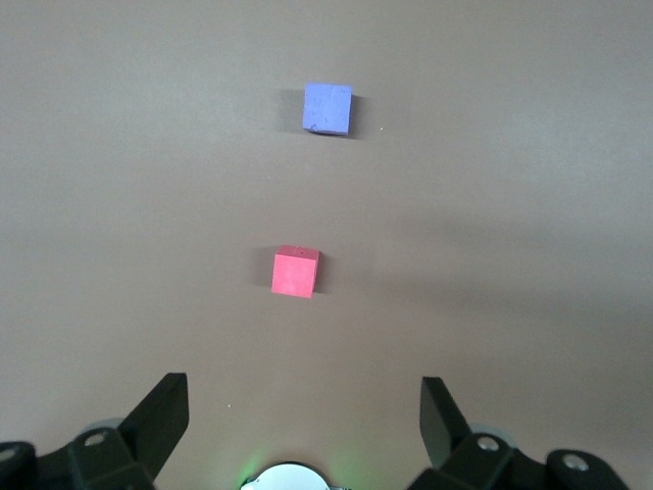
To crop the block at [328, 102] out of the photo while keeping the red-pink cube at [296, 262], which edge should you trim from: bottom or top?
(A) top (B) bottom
(A) top
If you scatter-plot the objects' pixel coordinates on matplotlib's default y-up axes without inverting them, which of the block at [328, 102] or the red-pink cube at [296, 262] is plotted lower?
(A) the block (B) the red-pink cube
(A) the block
